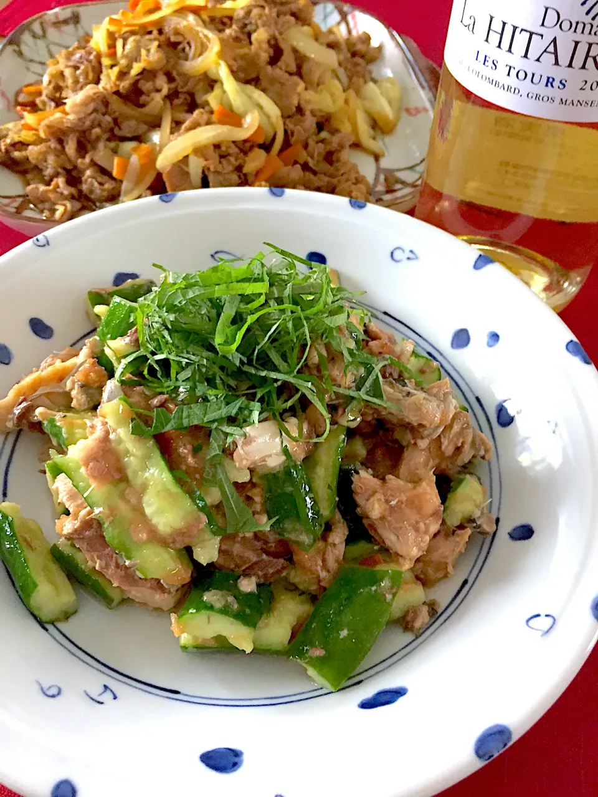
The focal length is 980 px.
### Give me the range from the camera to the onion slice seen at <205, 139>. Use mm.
450

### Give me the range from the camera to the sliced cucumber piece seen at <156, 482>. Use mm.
295

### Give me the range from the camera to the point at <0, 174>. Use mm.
462

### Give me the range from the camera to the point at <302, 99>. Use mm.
482

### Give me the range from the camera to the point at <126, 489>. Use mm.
299

